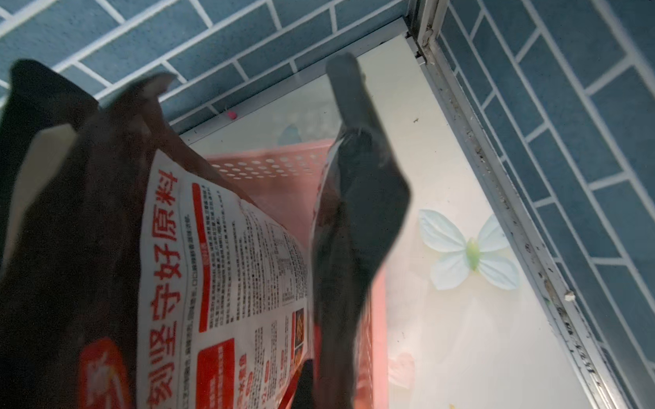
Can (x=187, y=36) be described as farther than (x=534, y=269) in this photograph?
No

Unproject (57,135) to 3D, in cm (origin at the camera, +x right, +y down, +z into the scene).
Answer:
(-8.9, -2.1, 8.3)

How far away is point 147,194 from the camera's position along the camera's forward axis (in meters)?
0.097

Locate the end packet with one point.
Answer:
(359, 212)

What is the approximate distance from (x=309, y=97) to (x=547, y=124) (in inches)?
9.92

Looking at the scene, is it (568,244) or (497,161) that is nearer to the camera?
(568,244)

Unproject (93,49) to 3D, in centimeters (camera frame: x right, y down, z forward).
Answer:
(-21.6, -13.3, 23.8)

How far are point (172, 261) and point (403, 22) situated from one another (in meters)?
0.393

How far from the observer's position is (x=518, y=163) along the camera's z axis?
32.3cm

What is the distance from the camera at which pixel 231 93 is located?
1.164 feet

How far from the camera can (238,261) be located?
146 millimetres

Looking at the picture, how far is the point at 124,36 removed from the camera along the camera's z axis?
241 mm

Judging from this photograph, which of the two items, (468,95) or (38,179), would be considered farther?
(468,95)

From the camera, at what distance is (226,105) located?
0.370 m

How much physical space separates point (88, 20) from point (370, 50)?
0.288 metres

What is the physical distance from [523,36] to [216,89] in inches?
12.98

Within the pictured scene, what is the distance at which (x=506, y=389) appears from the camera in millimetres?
263

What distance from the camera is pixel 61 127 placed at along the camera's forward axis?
85 mm
